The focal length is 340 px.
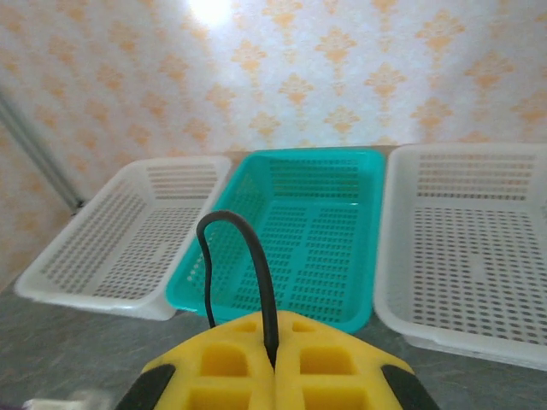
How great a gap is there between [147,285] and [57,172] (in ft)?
1.526

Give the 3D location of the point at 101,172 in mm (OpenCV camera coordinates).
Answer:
(-431, -74, 816)

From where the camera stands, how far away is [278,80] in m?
0.559

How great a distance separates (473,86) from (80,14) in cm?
64.6

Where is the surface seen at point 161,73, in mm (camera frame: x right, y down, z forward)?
(-209, -233, 600)

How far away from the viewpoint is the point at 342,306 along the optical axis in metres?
0.481

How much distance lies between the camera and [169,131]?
685 mm

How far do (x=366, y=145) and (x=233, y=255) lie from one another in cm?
30.5

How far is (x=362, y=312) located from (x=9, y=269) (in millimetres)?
797

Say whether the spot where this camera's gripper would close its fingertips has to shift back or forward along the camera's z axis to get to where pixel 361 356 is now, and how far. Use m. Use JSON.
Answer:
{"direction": "back", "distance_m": 0.027}

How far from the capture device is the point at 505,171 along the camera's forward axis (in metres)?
0.534

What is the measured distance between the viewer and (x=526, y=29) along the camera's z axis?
433 mm

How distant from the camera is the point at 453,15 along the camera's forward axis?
442 mm

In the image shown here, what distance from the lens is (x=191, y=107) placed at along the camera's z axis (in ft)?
2.078

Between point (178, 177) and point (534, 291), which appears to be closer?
point (534, 291)

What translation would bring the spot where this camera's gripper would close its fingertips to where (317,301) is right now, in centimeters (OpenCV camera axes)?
(6.0, 11.2, 40.4)

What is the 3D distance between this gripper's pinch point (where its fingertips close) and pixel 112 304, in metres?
0.420

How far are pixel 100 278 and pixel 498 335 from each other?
25.07 inches

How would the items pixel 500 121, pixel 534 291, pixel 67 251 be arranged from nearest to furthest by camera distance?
1. pixel 534 291
2. pixel 500 121
3. pixel 67 251

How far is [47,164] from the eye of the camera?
808 millimetres

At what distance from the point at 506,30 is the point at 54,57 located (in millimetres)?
753

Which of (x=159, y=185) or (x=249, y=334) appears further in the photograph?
(x=159, y=185)

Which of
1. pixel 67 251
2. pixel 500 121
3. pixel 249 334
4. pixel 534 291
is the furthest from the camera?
pixel 67 251

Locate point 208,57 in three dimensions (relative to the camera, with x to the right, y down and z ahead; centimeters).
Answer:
(-11.5, -24.4, 56.1)

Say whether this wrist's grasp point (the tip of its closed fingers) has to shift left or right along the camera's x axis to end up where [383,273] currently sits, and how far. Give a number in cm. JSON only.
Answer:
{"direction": "right", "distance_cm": 12.4}

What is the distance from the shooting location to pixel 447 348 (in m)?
0.396

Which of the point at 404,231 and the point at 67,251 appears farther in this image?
the point at 67,251
